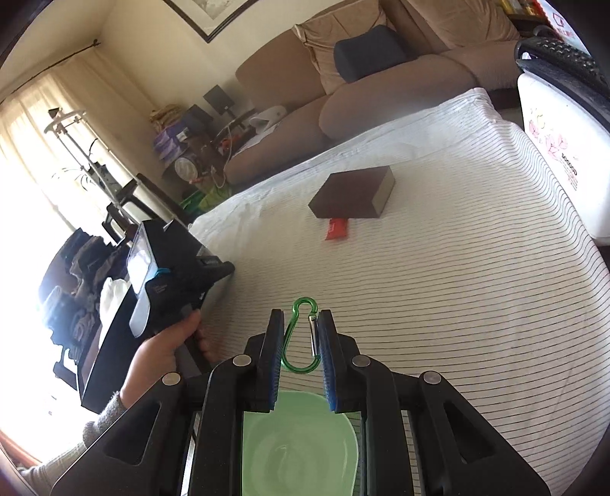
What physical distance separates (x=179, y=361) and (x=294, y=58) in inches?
57.78

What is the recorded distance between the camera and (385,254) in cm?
21.0

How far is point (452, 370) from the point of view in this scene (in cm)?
11.3

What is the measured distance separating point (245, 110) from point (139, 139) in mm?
961

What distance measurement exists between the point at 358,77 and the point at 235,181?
2.644ft

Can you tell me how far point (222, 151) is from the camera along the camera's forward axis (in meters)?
1.17

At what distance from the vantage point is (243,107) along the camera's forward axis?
1.52 metres

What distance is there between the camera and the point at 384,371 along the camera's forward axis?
0.224 ft

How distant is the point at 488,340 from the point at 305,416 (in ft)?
0.47

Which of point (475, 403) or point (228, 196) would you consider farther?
point (228, 196)

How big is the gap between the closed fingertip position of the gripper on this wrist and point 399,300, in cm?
8.9

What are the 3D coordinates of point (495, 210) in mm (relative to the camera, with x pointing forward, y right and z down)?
(156, 176, -39)

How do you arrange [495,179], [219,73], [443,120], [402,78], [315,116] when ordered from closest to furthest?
1. [495,179]
2. [443,120]
3. [402,78]
4. [315,116]
5. [219,73]

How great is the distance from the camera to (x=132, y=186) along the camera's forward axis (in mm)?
1170

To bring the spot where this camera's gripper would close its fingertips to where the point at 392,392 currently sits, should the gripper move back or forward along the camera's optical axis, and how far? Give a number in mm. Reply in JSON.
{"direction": "back", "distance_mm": 72}

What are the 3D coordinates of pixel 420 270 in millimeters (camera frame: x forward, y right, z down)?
(176, 100, 14)

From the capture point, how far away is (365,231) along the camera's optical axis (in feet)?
0.80

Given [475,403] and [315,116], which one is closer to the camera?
[475,403]

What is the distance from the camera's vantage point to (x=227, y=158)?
1185 mm

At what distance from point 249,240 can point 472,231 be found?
1.066 ft

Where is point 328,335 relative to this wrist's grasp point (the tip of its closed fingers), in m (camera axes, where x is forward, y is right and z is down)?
(-0.037, 0.011, -0.002)

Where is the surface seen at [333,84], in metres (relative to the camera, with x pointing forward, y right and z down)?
(0.996, 0.176, -0.885)

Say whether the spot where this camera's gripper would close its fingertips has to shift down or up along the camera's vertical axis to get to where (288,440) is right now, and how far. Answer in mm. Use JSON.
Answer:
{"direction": "down", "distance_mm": 109}

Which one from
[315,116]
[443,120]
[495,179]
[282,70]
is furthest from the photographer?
[282,70]

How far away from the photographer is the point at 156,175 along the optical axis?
5.376ft

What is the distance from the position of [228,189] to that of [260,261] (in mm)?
1213

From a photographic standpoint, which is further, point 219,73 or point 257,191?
point 219,73
